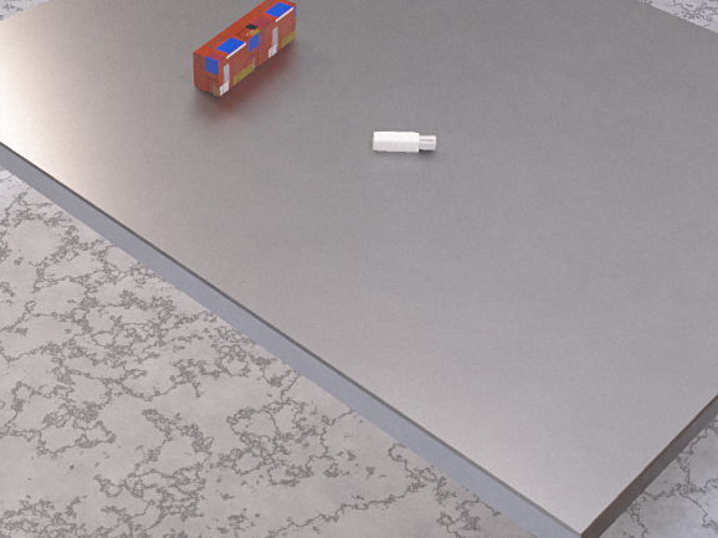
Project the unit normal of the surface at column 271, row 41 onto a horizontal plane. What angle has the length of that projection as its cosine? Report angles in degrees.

0 deg.

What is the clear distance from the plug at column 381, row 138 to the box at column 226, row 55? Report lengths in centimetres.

16 cm.

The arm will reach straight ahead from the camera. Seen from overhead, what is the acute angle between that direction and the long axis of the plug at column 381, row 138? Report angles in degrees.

87 deg.

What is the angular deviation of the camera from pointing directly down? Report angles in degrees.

49 deg.

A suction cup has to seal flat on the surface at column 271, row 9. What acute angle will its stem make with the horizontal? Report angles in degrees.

90 deg.

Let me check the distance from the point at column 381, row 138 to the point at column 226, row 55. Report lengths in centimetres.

17 cm.

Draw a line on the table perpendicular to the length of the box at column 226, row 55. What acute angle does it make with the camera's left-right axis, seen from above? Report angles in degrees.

28 deg.

